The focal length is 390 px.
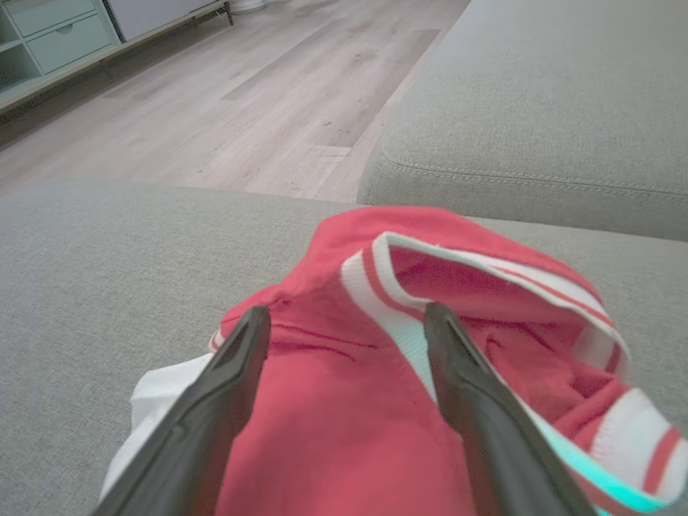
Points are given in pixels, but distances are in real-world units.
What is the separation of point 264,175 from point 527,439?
1.141 meters

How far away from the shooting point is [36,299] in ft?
0.912

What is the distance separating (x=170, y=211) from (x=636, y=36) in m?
0.650

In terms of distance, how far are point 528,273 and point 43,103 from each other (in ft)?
8.513

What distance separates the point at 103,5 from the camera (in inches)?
72.54

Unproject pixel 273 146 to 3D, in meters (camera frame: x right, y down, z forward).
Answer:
(-0.228, -0.360, 1.270)

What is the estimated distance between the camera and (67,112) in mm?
1826

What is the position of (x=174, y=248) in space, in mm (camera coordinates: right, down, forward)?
(-134, -7, 305)

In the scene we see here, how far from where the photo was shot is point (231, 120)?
147.2 centimetres

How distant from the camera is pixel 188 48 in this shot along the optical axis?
7.847 feet

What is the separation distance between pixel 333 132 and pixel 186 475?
4.257ft

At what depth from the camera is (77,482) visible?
0.171m

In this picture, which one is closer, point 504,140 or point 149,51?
point 504,140

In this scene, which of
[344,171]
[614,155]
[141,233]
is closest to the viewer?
[141,233]

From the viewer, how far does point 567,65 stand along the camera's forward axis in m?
0.500

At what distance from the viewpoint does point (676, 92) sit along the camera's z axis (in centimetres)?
42.0

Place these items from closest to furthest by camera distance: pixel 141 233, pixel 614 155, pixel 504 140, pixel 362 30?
pixel 141 233
pixel 614 155
pixel 504 140
pixel 362 30

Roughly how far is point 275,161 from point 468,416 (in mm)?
1184

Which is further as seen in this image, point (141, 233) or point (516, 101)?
point (516, 101)

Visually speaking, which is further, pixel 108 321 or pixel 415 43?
pixel 415 43

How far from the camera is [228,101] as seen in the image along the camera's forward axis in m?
1.623

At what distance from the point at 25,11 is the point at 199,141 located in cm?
100.6

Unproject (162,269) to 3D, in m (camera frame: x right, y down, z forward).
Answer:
(-0.134, 0.009, 0.284)
